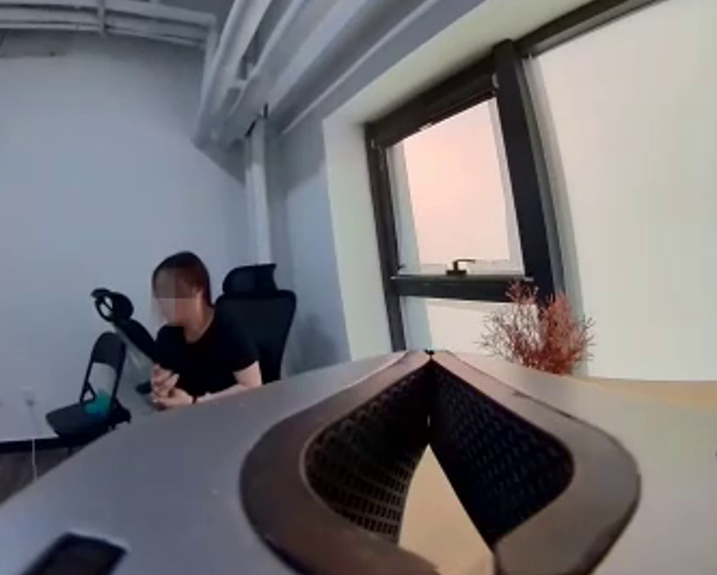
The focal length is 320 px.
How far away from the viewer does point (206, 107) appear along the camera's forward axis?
1626mm

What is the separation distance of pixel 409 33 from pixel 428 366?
1224 millimetres

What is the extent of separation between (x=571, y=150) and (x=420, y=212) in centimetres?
81.2

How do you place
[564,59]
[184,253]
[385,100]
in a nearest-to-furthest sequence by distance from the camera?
[564,59]
[184,253]
[385,100]

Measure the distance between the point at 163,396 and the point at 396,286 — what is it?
1.16 meters

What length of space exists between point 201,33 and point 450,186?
2.08 meters

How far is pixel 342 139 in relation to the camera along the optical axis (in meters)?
1.59

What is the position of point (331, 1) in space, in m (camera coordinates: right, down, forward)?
(-0.138, -0.938, 0.833)

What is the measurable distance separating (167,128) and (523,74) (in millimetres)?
2377

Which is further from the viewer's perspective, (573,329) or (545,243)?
(545,243)

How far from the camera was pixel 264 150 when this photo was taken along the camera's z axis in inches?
79.29

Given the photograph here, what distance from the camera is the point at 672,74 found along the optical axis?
1.677 feet

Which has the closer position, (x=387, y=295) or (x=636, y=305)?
(x=636, y=305)

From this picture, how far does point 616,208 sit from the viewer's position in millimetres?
800

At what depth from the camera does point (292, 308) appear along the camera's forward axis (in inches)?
65.52

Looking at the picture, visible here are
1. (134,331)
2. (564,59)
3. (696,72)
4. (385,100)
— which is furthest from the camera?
(134,331)

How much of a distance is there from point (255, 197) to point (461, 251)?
133.9 cm

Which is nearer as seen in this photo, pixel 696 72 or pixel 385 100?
pixel 696 72

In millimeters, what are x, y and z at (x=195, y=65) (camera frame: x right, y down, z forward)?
(-1359, -1604, 2089)

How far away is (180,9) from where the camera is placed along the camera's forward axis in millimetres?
1575

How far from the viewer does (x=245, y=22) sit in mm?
934

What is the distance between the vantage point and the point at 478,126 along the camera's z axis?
1.13m

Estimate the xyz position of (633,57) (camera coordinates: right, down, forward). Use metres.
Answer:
(0.809, -0.641, 0.580)
